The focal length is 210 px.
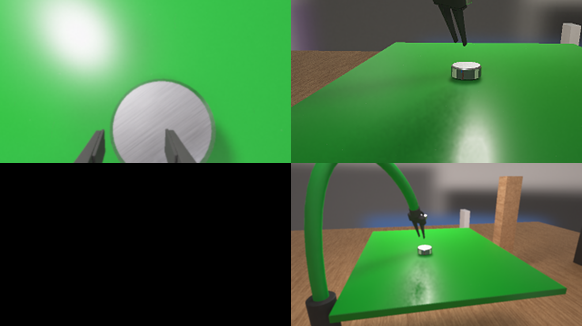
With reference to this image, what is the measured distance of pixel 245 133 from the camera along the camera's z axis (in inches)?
7.30

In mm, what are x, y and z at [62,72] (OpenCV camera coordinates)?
(-92, -10, 227)

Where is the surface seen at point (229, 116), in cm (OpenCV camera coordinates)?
(7.7, 3.3, 19.2)

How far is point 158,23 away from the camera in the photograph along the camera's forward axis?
0.763 feet

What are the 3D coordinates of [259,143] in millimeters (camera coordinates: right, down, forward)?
(100, 55, 181)

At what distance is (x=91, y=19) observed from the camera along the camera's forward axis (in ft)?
0.803

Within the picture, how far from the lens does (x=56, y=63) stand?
9.12 inches

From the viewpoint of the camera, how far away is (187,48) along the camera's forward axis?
0.718ft

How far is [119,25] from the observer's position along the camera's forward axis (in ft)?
0.780

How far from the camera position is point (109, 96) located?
21.2 centimetres

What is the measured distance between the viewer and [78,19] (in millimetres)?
247

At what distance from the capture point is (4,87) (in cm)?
23.0
